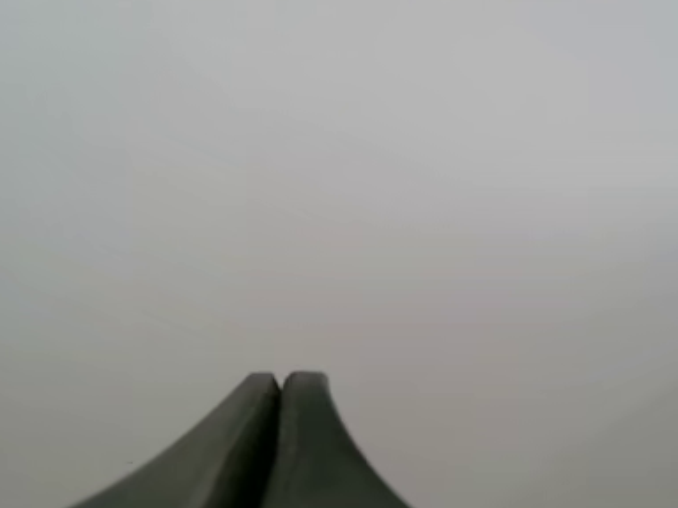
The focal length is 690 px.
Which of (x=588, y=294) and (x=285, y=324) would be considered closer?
(x=588, y=294)

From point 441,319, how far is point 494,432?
106mm

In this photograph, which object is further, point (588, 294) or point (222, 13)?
point (222, 13)

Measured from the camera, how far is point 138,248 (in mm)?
647

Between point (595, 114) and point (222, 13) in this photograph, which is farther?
point (222, 13)

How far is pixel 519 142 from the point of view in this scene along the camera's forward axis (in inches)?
23.38

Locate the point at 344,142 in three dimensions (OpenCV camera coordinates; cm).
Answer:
(0.5, -10.2, 62.3)

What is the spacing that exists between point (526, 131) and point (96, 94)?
1.338ft

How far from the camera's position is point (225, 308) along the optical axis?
63.1cm

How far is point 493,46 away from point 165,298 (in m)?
0.38

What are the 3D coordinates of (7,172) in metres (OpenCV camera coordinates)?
(-0.320, -0.079, 0.669)

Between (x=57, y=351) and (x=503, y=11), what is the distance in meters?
0.52

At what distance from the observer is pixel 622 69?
1.918 feet

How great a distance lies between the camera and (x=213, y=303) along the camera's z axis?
633 mm

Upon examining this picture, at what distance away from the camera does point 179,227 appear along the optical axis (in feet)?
2.10

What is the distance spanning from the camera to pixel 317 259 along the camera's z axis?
61.9cm

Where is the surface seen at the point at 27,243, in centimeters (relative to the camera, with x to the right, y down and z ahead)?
(-29.7, -1.1, 66.4)

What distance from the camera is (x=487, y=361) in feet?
1.94

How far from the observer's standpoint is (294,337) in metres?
0.62

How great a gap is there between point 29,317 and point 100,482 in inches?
6.57

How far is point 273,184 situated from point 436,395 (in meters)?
0.24
